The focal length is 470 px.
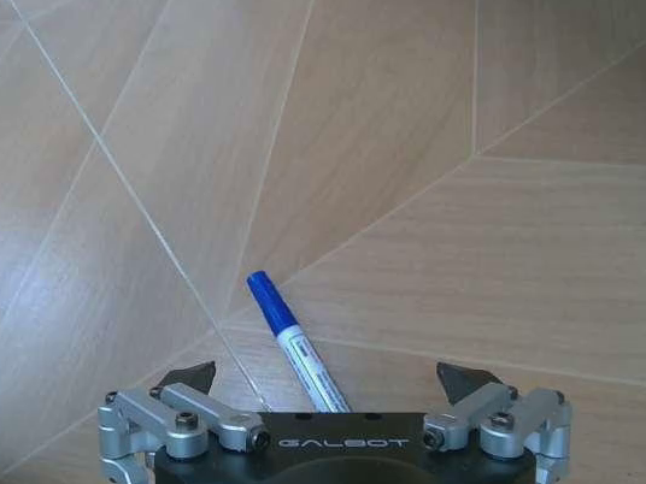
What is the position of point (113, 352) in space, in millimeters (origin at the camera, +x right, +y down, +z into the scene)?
(-130, 69, 282)

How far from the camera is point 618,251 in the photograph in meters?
0.286

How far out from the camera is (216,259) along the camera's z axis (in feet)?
1.016

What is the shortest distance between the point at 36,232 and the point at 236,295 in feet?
0.546

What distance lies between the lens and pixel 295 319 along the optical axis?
28.3cm

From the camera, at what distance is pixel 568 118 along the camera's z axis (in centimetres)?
34.1

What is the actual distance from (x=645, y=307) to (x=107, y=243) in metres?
0.339

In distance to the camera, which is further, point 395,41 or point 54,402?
point 395,41

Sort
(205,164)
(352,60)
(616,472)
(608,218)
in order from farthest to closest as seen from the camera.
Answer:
(352,60), (205,164), (608,218), (616,472)

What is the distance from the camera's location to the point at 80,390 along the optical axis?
27.2 cm

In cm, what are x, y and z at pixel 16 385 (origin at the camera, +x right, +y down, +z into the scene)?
(-19.0, 8.9, 27.7)

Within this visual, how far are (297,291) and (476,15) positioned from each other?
289 millimetres

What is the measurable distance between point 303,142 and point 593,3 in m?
0.269

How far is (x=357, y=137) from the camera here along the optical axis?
1.150ft

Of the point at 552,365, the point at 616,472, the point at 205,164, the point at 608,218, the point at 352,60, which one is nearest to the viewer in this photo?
the point at 616,472

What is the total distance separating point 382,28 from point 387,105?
0.091 m

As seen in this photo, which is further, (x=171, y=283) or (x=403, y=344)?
(x=171, y=283)

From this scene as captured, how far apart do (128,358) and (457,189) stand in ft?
0.779

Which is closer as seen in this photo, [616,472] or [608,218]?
[616,472]

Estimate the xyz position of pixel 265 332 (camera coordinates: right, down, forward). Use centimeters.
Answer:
(-3.5, 5.5, 28.0)

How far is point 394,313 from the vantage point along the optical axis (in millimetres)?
279

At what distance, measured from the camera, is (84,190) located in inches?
13.83

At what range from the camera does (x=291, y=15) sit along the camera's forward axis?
432 millimetres
